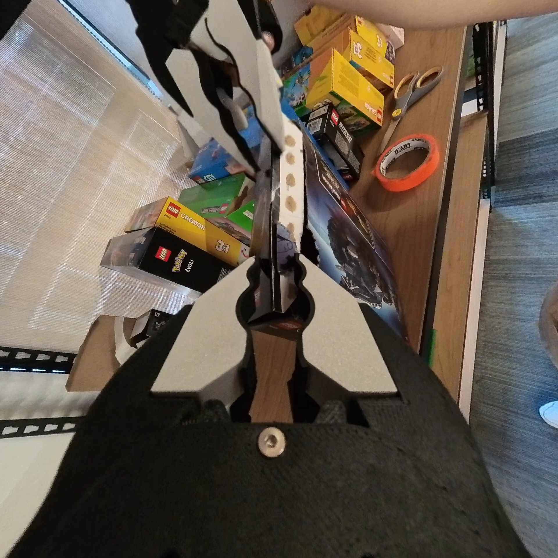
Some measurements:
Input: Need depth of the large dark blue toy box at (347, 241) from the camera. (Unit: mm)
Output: approximately 213 millimeters
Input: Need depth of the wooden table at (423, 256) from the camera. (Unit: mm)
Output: approximately 351 millimeters
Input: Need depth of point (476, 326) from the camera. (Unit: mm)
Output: approximately 1127 millimeters
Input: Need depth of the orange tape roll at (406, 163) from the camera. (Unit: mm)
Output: approximately 425 millimeters
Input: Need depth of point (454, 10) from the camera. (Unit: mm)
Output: approximately 205 millimeters
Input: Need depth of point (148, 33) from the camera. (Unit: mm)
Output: approximately 170 millimeters
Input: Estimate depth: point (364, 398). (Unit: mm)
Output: approximately 62 millimeters
